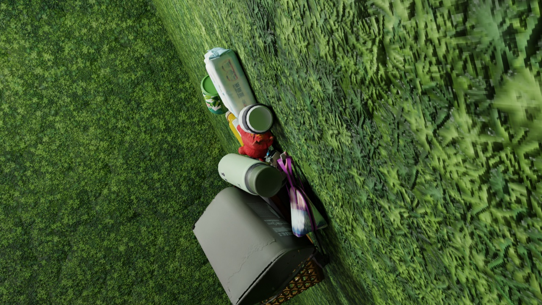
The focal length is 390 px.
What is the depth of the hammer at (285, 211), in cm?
100.0
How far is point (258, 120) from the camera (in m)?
0.823
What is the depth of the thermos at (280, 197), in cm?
109.1
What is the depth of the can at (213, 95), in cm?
126.5
